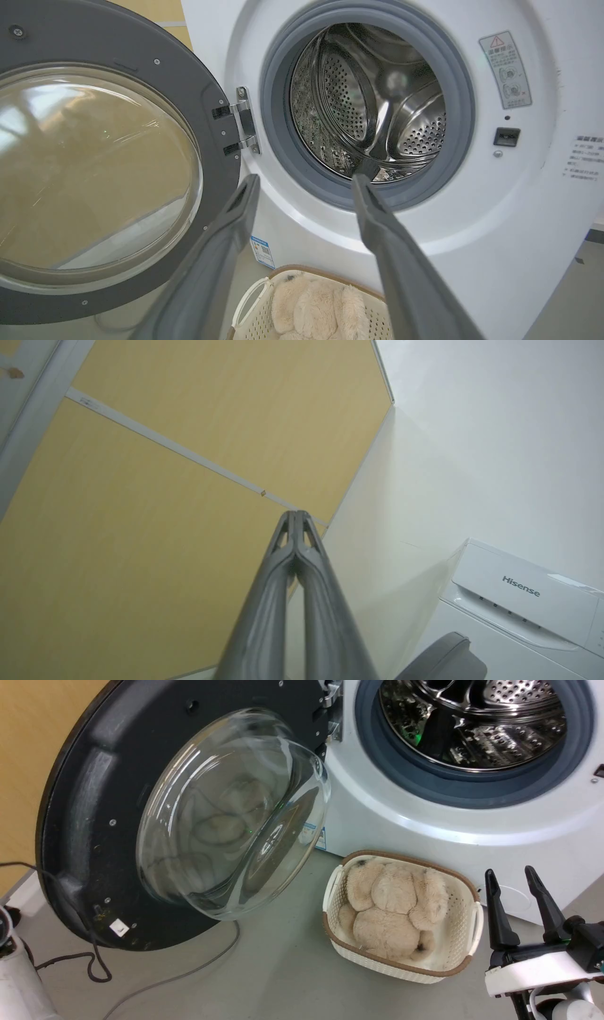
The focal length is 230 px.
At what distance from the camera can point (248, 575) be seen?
841mm

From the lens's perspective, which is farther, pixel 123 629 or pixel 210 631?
pixel 210 631

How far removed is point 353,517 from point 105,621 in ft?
3.264

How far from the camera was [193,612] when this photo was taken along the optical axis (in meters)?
0.723

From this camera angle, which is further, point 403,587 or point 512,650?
point 403,587

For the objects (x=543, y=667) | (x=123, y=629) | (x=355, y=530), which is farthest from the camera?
(x=355, y=530)

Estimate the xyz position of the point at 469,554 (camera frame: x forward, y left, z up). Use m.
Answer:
(0.466, -0.349, -0.106)

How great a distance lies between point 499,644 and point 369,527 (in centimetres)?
76.7

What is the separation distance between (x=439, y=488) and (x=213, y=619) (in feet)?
3.469

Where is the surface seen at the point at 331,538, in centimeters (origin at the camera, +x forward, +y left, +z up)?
(119.0, -16.1, -18.0)

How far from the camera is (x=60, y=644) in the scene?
0.481m

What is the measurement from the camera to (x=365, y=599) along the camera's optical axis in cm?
102.8

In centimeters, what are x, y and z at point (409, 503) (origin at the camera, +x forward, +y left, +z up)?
(107.0, -50.5, 0.2)

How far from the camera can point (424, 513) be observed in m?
1.024

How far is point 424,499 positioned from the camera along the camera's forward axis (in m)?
1.041

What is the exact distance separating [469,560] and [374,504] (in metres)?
0.689

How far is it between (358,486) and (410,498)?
25.6cm

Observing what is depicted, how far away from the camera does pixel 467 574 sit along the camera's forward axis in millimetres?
439

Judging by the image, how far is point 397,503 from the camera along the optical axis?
1094mm

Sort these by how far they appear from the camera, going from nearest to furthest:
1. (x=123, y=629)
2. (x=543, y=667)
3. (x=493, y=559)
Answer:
(x=543, y=667)
(x=493, y=559)
(x=123, y=629)

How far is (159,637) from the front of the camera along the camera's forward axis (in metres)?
0.658

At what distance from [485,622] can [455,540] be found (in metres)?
0.629

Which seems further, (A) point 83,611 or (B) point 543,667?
(A) point 83,611
